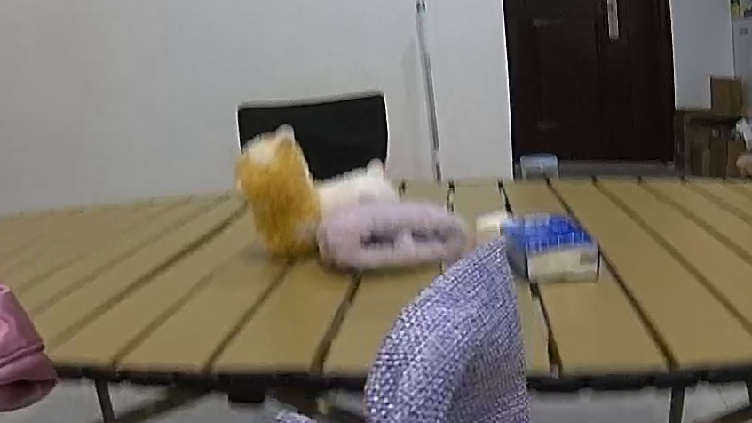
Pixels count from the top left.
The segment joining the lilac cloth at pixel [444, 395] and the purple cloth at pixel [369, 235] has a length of 0.336 metres.
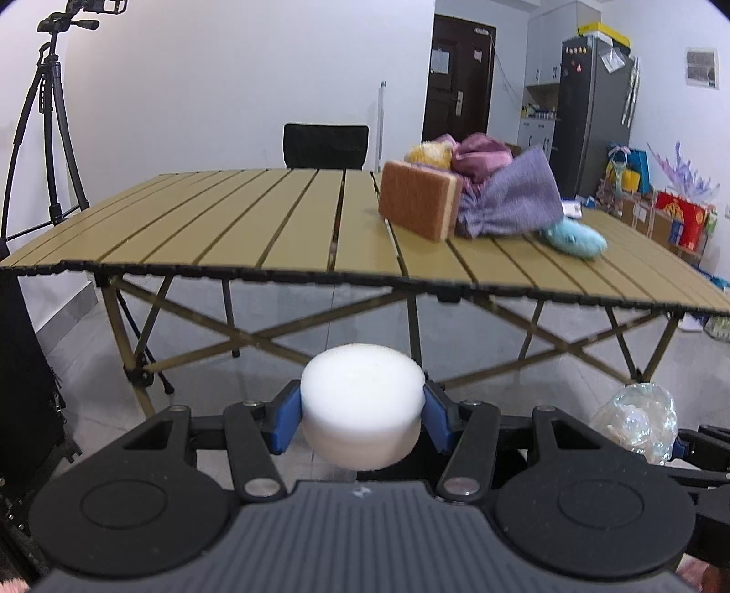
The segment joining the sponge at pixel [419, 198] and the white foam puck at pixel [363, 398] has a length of 0.278 metres.
